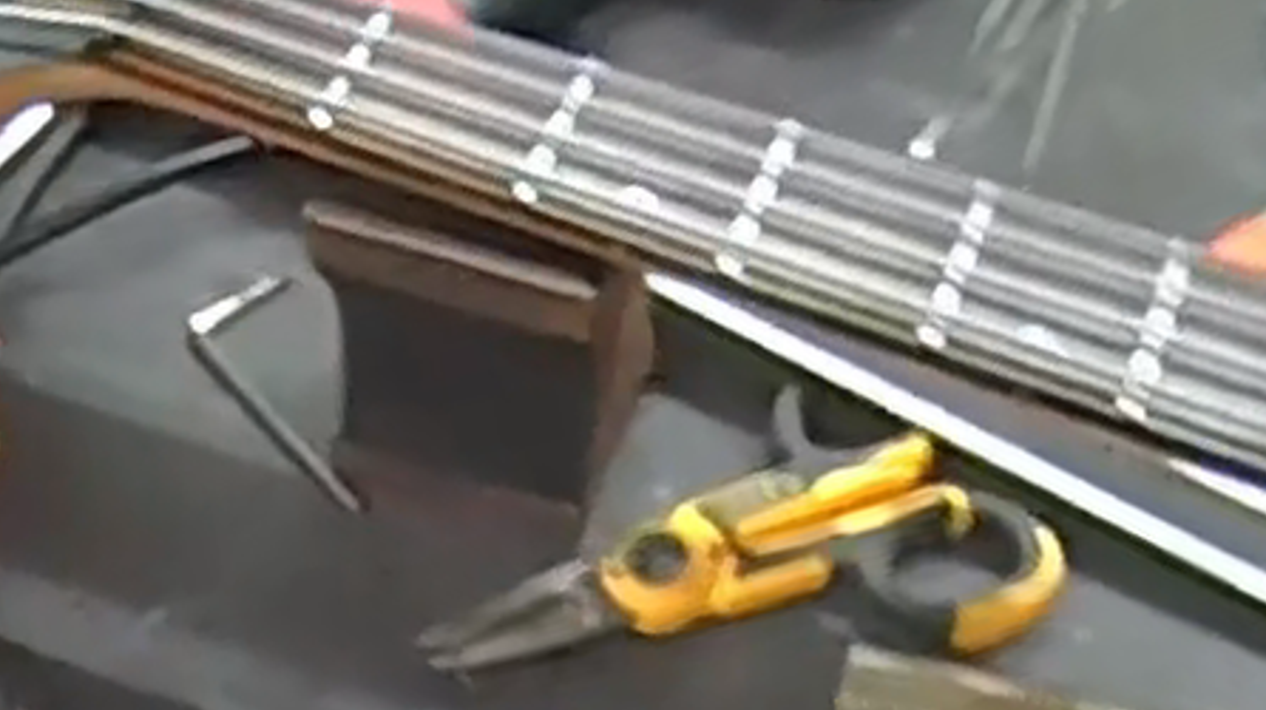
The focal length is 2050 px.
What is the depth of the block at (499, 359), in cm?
46.1
